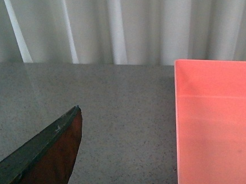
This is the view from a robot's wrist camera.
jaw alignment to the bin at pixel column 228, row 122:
right: 15 centimeters, down: 29 centimeters
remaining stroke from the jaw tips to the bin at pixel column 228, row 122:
29 centimeters
